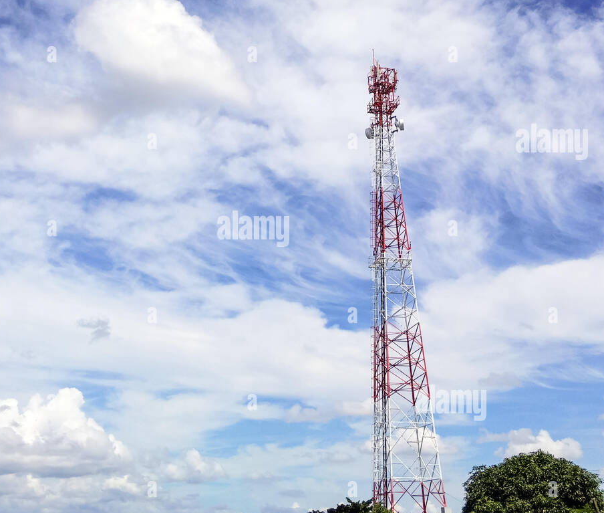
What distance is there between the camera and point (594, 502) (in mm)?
49075

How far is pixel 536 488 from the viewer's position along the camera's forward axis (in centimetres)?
4925

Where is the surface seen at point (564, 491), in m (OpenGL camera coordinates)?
(17.90, -16.07, -48.93)

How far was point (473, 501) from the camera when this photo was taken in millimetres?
53135

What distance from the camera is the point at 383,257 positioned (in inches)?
2141

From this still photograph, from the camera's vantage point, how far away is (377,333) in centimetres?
5376

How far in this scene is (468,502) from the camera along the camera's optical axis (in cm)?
5460

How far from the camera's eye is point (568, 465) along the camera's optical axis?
5064 cm

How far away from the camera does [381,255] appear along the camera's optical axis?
54474 mm

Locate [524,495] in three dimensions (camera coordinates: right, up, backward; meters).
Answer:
(15.41, -16.66, -49.54)

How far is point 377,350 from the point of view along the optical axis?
175 feet

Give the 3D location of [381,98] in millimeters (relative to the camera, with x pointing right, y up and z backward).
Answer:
(6328, 12618, -56183)

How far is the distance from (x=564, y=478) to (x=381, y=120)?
29509 mm
